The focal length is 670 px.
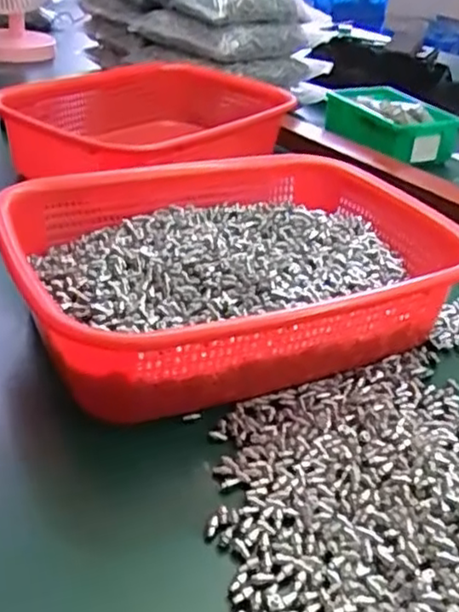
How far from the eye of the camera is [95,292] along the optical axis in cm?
38.4

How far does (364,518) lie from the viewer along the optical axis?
31.8 cm

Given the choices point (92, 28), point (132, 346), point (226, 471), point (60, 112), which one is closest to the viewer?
point (132, 346)

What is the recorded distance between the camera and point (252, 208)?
20.65 inches

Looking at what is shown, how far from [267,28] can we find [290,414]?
0.610 metres

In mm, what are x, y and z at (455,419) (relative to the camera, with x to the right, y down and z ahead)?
(129, 65, 389)

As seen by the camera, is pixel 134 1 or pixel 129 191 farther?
pixel 134 1

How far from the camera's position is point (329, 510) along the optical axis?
1.067ft

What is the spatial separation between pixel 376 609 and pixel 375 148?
58.1cm

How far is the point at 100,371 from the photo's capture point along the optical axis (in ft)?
1.078

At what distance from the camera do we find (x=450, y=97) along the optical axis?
1.006 meters

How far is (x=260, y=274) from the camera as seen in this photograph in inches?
17.00

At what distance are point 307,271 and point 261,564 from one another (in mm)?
201

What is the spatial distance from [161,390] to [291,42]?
657 mm

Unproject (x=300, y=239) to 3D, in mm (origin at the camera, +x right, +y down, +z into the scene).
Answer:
(52, -49, 489)

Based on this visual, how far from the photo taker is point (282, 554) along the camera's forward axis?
0.302 metres

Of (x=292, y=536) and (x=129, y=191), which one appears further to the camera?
(x=129, y=191)

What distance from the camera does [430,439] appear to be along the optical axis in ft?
1.210

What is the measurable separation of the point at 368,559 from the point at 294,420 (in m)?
0.090

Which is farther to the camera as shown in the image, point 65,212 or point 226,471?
point 65,212

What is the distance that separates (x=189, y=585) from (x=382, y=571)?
12.3 centimetres

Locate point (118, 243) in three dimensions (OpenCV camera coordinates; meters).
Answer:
(-0.073, -0.041, 0.434)

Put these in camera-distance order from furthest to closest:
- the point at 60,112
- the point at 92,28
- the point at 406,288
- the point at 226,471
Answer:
the point at 92,28
the point at 60,112
the point at 406,288
the point at 226,471
